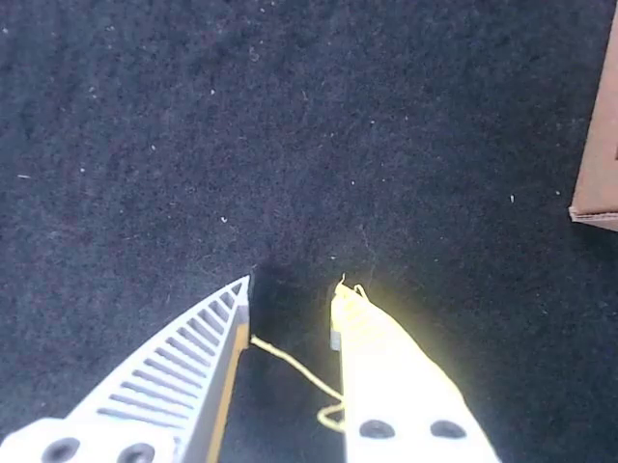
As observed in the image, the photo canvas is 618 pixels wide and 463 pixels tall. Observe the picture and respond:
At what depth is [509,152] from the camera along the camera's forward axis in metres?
0.14

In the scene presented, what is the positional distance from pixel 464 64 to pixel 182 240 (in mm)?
103

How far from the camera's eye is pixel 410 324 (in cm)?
13.5

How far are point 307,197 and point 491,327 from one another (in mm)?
69

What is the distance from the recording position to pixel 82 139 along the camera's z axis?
0.14m

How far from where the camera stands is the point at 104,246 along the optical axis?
0.14 m

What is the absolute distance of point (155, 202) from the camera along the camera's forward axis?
13.6 centimetres

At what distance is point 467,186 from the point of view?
13.6 cm

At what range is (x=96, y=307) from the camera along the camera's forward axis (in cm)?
13.5

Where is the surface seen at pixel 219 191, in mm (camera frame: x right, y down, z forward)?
(-24, -11, 136)

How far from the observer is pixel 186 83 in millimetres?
136

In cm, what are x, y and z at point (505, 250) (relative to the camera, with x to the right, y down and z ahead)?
(6.4, 0.8, 13.6)

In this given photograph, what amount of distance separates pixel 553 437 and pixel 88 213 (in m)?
0.16

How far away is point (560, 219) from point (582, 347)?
40 mm
